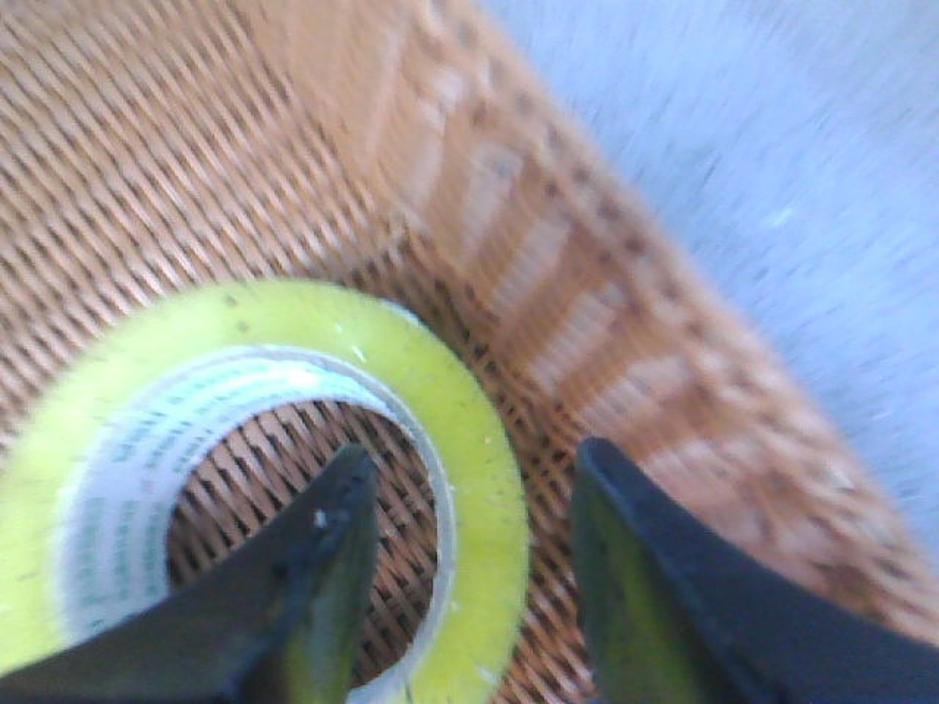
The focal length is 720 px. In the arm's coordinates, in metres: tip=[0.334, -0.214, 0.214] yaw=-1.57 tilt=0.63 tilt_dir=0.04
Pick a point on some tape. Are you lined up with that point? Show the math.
Tape: pixel (109, 448)
Where the gripper would land if it went straight down: (466, 526)
Offset right in the image ~ -0.078 m
Offset up in the image ~ 0.014 m
Image right, in the arm's axes = (cos(yaw), sin(yaw)) = (cos(-1.57), sin(-1.57)) = (0.001, -1.000)
Image up, in the arm's axes = (-sin(yaw), cos(yaw)) = (1.000, 0.001)
Move = offset right * image right + offset up * image up = -0.078 * (0.001, -1.000) + 0.014 * (1.000, 0.001) = (0.014, 0.078) m
New position = tip + move = (0.334, -0.214) + (0.014, 0.078) = (0.348, -0.136) m
Length of the move = sqrt(0.014**2 + 0.078**2) = 0.079 m
Lined up (within 0.02 m)? 0.079 >= 0.02, so no
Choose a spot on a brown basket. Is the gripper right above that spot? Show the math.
Brown basket: pixel (370, 145)
Where the gripper would land if it went straight down: (466, 526)
Offset right in the image ~ -0.032 m
Offset up in the image ~ 0.108 m
Image right, in the arm's axes = (cos(yaw), sin(yaw)) = (cos(-1.57), sin(-1.57)) = (0.001, -1.000)
Image up, in the arm's axes = (-sin(yaw), cos(yaw)) = (1.000, 0.001)
Move = offset right * image right + offset up * image up = -0.032 * (0.001, -1.000) + 0.108 * (1.000, 0.001) = (0.108, 0.032) m
New position = tip + move = (0.334, -0.214) + (0.108, 0.032) = (0.442, -0.182) m
Length of the move = sqrt(0.108**2 + 0.032**2) = 0.113 m
Lined up (within 0.02 m)? 0.113 >= 0.02, so no
